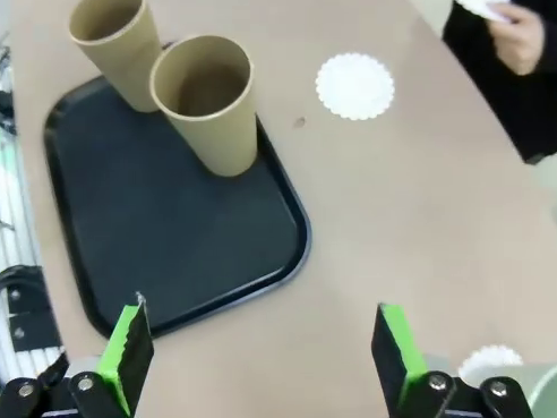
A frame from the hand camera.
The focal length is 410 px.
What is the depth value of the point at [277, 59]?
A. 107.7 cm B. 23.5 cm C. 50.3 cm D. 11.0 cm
C
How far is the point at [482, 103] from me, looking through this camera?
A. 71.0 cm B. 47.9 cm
B
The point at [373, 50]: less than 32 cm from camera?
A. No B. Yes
A
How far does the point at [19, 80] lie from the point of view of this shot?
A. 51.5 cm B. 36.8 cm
A
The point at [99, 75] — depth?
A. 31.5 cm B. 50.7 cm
B
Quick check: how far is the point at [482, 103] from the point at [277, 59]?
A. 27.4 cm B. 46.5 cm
A
